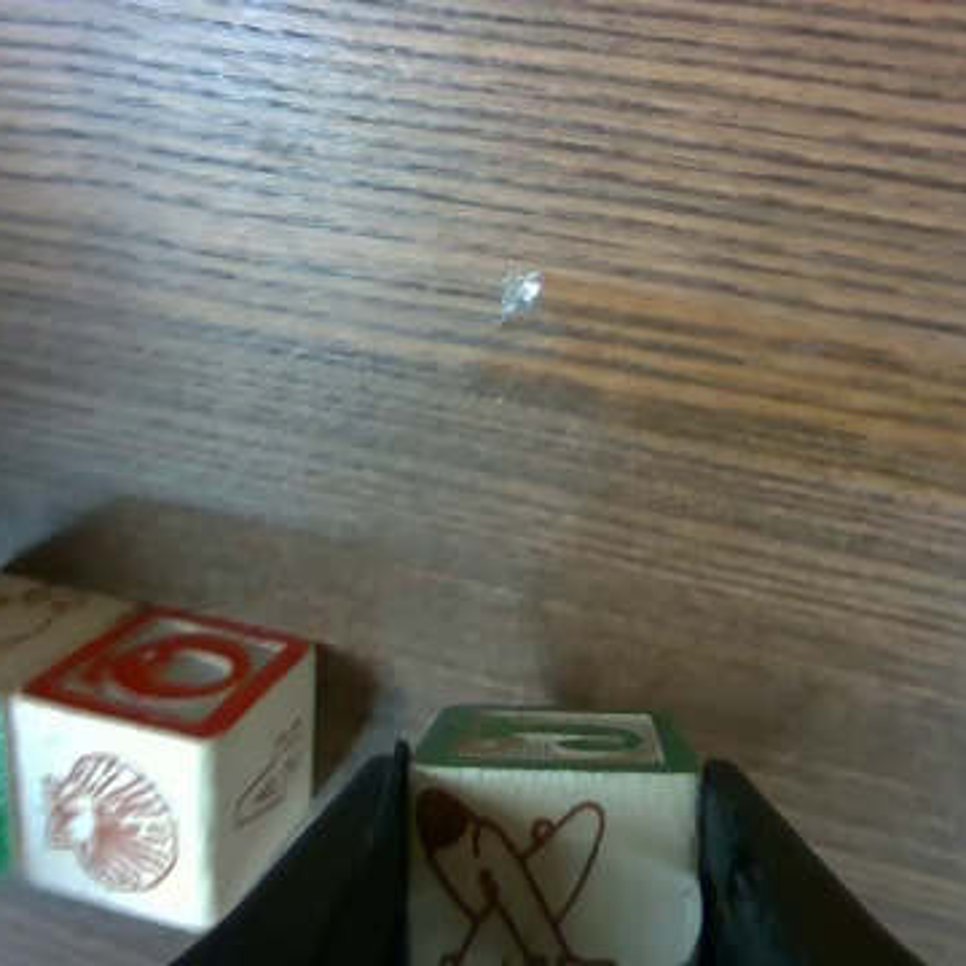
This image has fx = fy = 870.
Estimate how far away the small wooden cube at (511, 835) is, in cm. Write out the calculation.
Physical size ≈ 2.8 cm
Edges: (411, 835), (696, 835)
Apparent size = 696 - 411 = 285 px
Distance from the camera = focal length × physical size / apparent size = 870 × 2.8 / 285 = 8.5 cm
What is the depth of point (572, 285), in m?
0.111
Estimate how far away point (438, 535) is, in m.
0.124
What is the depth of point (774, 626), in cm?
11.7
